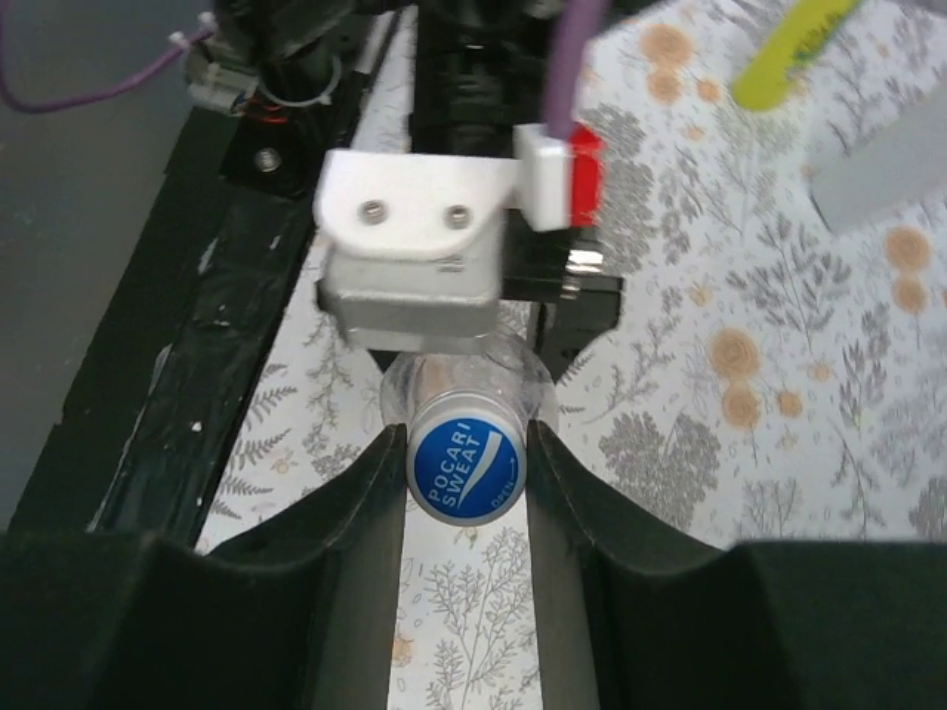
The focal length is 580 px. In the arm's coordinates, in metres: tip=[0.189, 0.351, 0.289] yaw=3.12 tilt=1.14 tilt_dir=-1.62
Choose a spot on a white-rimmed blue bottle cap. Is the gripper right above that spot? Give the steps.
White-rimmed blue bottle cap: at (465, 440)
Where the gripper would land: (468, 436)
Offset right in the picture ≈ -0.001 m
Offset up in the picture ≈ -0.003 m
Picture right, in the arm's axes = (cos(yaw), sin(yaw)) = (cos(3.12), sin(3.12)) = (-1.000, 0.022)
Picture up, in the arm's axes = (-sin(yaw), cos(yaw)) = (-0.022, -1.000)
Move = offset right × picture right + offset up × picture up = -0.001 × (-1.000, 0.022) + (-0.003) × (-0.022, -1.000) = (0.001, 0.003) m
Goal = tip + move = (0.189, 0.351) + (0.001, 0.003) = (0.190, 0.354) m
Length of the move = √(0.001² + 0.003²) = 0.003 m
Lined up (within 0.02 m)? 0.003 < 0.02, so yes
